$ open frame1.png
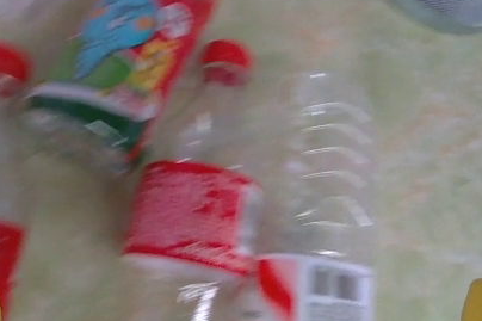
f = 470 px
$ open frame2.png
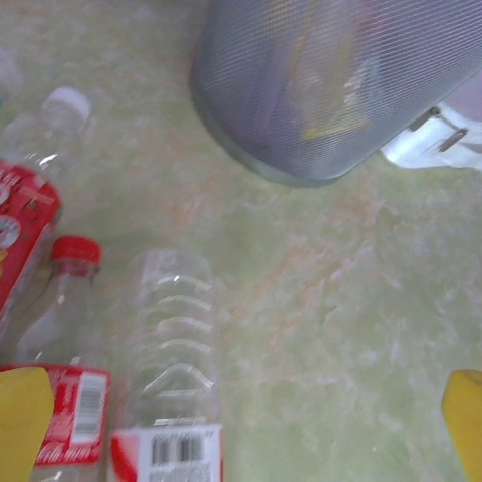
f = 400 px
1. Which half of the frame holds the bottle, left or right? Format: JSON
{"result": "left"}
